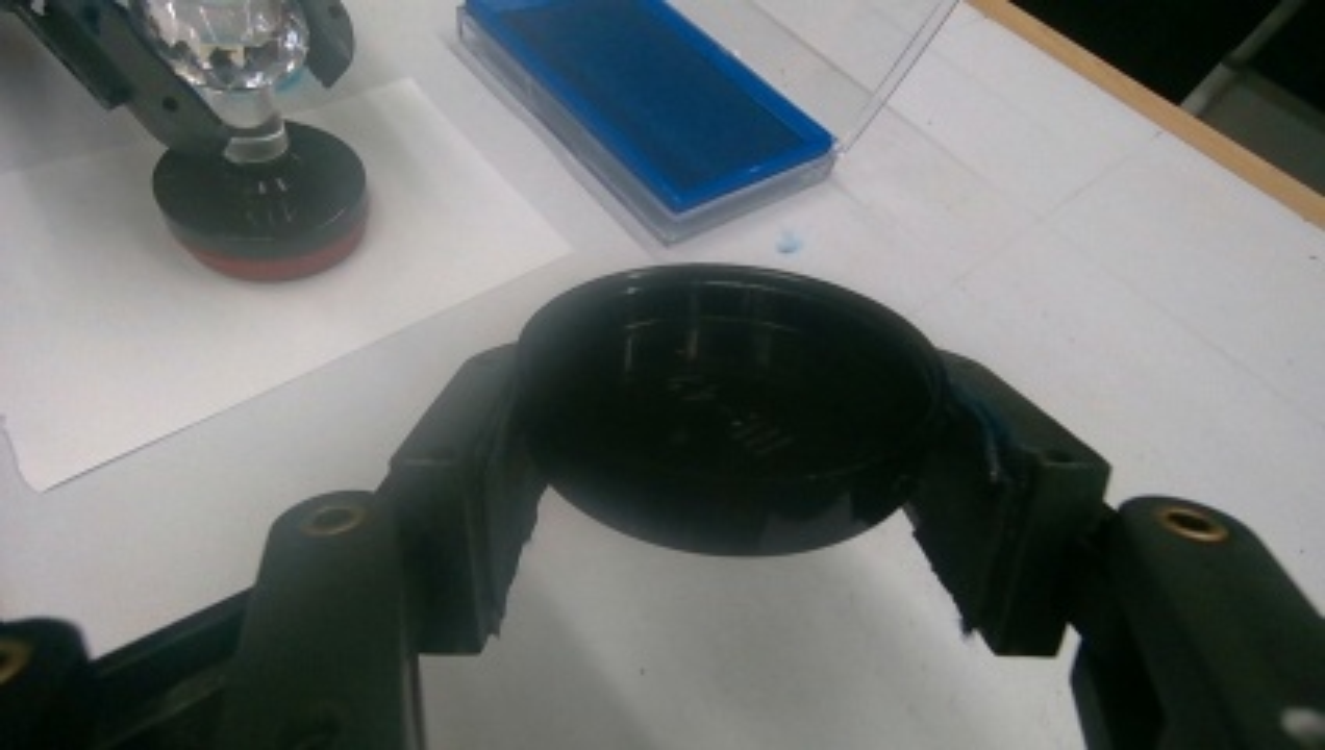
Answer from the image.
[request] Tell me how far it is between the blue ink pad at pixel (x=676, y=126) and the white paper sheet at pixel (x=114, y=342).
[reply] 18.2 centimetres
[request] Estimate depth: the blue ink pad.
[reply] 24.7 centimetres
